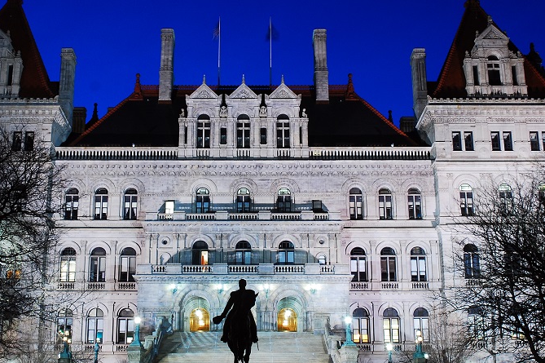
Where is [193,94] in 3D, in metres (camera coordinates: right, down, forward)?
(-5.66, -6.24, 54.79)

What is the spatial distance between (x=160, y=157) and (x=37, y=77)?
1093cm

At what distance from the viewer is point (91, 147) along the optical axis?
5368cm

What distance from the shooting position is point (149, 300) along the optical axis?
47566mm

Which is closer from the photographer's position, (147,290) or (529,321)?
(529,321)

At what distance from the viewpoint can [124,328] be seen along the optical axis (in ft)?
166

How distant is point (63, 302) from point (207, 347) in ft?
39.4

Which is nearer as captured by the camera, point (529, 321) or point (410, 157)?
point (529, 321)

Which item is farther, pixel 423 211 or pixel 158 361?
pixel 423 211

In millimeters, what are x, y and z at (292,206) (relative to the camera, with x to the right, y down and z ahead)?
(1410, 1757, 53307)

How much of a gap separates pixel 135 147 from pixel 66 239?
26.2ft

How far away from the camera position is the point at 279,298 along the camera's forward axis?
47.9 meters

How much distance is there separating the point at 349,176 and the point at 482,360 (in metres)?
15.0

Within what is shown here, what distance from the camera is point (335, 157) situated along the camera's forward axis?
54243 millimetres

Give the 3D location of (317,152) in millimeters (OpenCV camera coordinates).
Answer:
(3159, -2012, 54330)

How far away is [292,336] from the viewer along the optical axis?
44.5 meters

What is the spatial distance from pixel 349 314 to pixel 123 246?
16186 mm

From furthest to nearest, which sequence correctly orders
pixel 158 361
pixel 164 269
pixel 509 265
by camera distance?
1. pixel 164 269
2. pixel 158 361
3. pixel 509 265

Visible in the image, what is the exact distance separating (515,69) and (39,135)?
33.7m

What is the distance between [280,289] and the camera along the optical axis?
4794 centimetres

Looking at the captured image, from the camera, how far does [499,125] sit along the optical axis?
5362cm

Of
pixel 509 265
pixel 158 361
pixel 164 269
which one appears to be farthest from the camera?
pixel 164 269

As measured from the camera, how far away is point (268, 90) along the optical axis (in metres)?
60.9
